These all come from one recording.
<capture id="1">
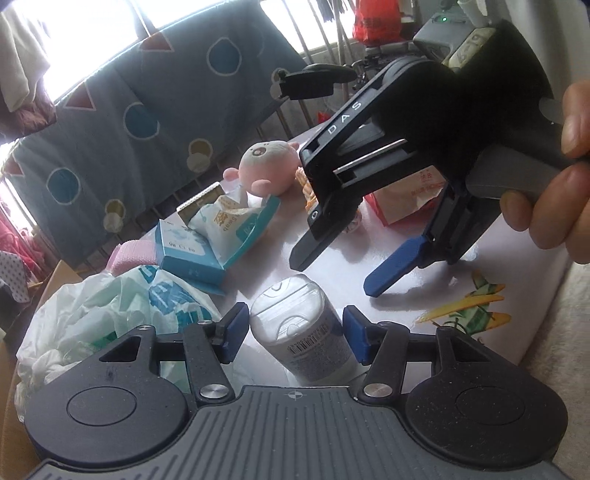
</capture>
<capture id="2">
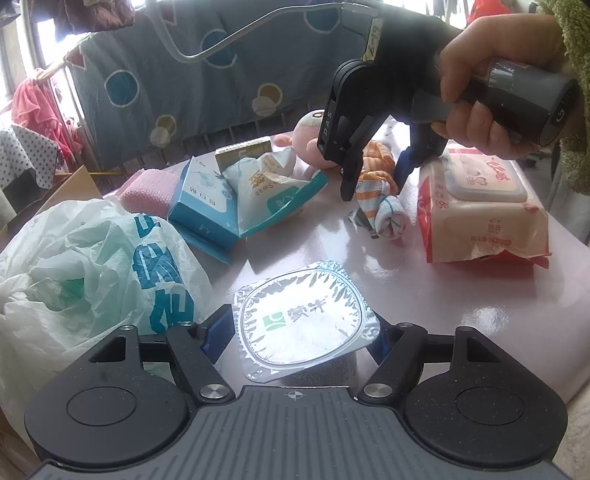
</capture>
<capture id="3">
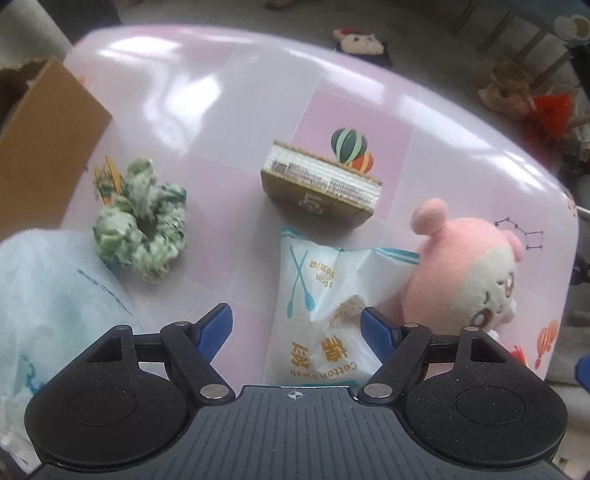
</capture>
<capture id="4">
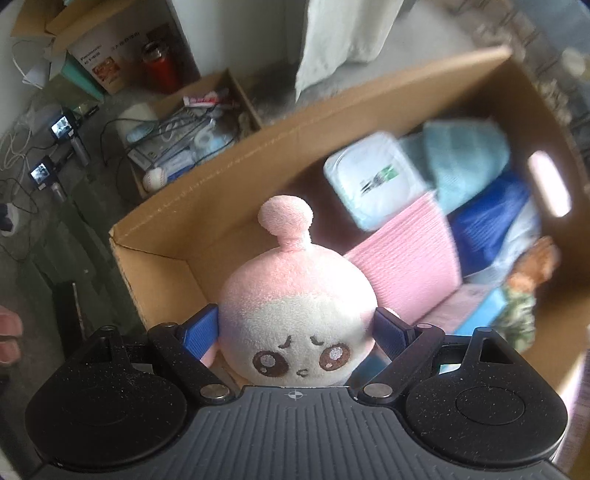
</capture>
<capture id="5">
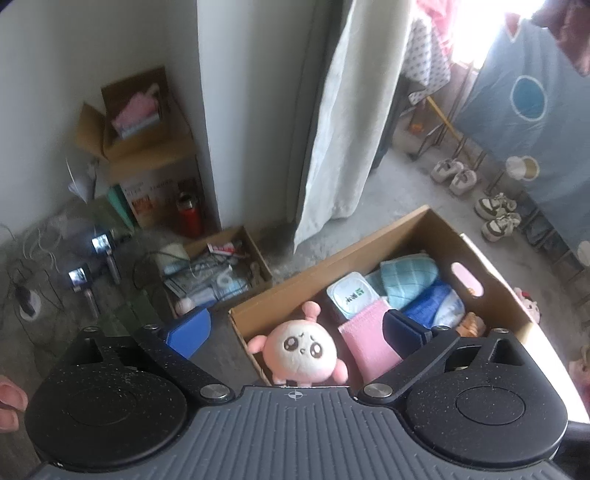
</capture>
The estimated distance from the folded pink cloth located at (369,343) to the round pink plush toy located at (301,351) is 3.7 inches.
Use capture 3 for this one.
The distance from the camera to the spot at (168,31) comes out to 9.7 inches.
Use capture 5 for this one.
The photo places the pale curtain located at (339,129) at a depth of 27.2 inches.
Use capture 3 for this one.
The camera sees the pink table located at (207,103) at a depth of 9.0 inches.
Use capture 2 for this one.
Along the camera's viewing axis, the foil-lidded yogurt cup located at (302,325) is 4.4 inches out.
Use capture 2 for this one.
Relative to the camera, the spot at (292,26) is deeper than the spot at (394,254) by 30.7 inches.
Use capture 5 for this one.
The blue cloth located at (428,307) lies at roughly 15.1 inches from the camera.
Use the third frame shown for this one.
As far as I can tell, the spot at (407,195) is 8.5 inches from the camera.
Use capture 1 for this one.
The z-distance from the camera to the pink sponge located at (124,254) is 10.6 inches.
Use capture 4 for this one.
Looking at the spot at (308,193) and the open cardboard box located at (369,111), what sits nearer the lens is the open cardboard box located at (369,111).
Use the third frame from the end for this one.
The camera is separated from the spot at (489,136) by 9.1 inches.
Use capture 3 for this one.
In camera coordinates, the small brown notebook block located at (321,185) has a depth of 6.3 inches.
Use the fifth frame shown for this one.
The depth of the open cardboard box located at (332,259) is 14.1 inches.
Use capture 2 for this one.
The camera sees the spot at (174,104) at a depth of 46.7 inches.
